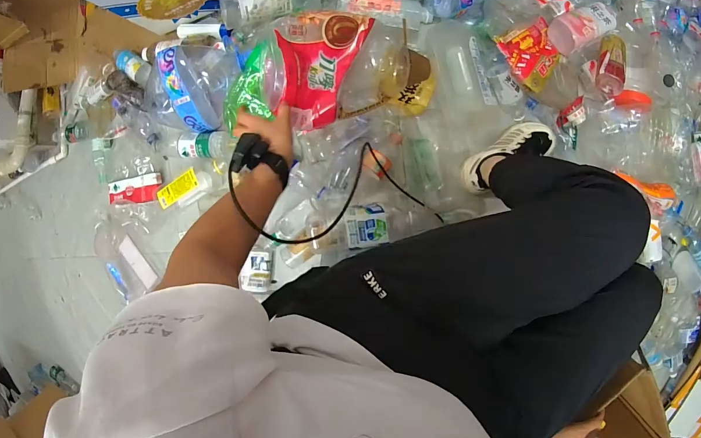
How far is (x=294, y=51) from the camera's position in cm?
58.8

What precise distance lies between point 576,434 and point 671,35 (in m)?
0.989

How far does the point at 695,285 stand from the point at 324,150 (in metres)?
1.135

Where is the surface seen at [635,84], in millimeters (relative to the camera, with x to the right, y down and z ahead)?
(661, -308, 592)

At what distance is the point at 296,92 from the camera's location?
600 mm

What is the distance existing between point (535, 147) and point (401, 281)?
1.662 ft

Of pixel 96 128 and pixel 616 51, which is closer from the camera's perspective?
pixel 616 51

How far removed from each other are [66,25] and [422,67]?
47.34 inches

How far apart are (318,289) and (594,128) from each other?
0.698m

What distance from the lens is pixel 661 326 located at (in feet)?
2.336

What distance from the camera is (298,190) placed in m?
0.787

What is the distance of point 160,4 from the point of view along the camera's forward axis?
0.616 metres

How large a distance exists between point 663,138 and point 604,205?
48.5 cm

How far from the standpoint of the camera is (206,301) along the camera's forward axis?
0.614 ft

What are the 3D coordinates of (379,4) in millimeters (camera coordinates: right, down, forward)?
(56, -448, 652)

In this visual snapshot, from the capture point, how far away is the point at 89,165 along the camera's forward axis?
0.911m

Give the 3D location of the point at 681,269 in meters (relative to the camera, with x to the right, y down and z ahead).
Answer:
(0.976, 0.167, 0.712)

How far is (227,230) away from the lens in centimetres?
37.6

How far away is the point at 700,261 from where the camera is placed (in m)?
0.642
